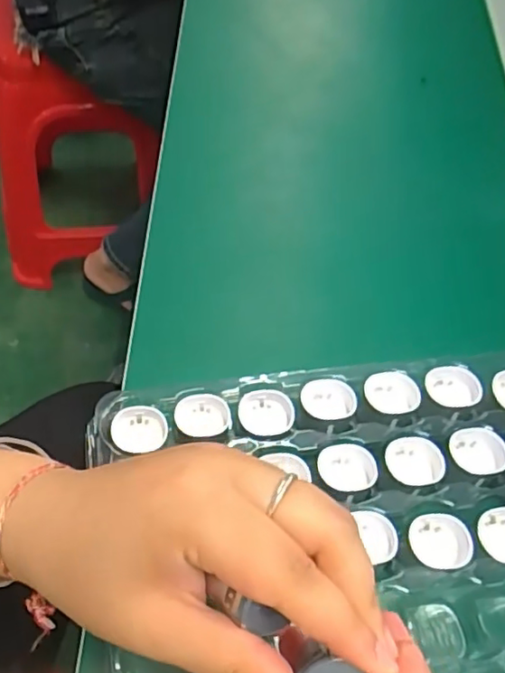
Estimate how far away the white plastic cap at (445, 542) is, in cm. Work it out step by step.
Endpoints: (408, 542), (473, 542)
Actual span: about 3.3 cm
Span in the image = 473 - 408 = 65 px
Focal length: about 600 px
Distance from the camera = focal length * actual span / span in the image = 600 * 3.3 / 65 = 30.5 cm
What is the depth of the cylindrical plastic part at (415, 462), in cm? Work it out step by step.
Endpoints: (385, 462), (445, 462)
Actual span: about 3.3 cm
Span in the image = 445 - 385 = 60 px
Distance from the camera = focal length * actual span / span in the image = 600 * 3.3 / 60 = 33.0 cm
